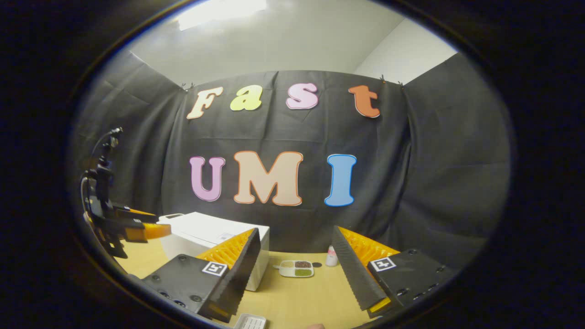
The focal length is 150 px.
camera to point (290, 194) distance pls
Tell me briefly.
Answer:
72.1 centimetres, roughly.
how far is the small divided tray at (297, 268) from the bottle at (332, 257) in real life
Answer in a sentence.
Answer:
I'd say 18.2 centimetres.
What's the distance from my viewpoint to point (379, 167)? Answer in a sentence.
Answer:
The camera is 68.9 centimetres from point (379, 167).
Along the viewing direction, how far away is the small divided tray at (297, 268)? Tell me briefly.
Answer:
About 53.8 centimetres.
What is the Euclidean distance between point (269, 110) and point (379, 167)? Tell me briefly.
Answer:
About 70.5 centimetres, straight-line.
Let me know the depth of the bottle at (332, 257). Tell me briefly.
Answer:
About 55.7 centimetres from the camera.
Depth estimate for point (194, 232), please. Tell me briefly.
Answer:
Roughly 38.8 centimetres.
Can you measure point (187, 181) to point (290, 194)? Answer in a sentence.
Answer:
That's roughly 69.4 centimetres.
